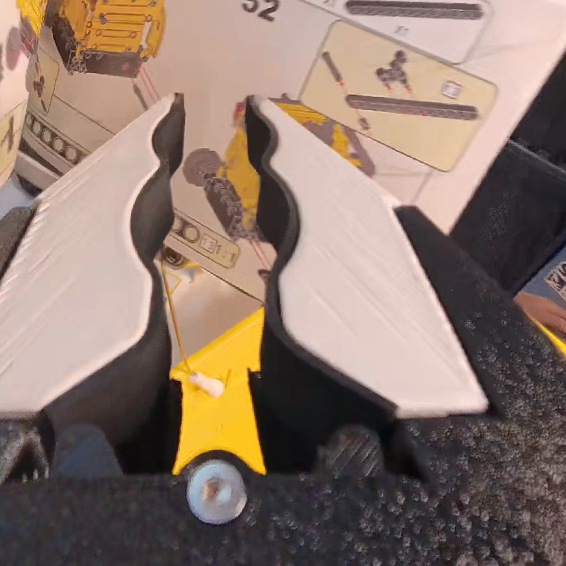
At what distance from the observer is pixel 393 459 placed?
0.071 meters

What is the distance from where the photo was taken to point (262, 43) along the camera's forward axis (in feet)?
0.529

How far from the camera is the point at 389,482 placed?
6.1 cm

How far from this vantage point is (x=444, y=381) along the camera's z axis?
7.4cm

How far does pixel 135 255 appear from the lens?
8.3cm

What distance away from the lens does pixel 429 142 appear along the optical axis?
0.519ft

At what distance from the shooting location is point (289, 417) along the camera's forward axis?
0.084 metres

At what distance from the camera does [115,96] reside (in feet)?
0.638
